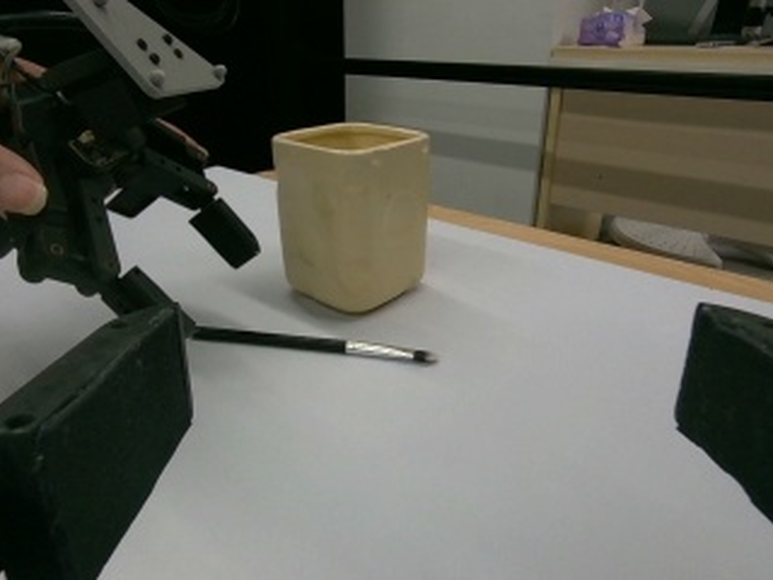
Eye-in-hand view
Not the length, the width: how wide is the cup located at [353, 165]?
A. 10 cm
B. 6 cm
A
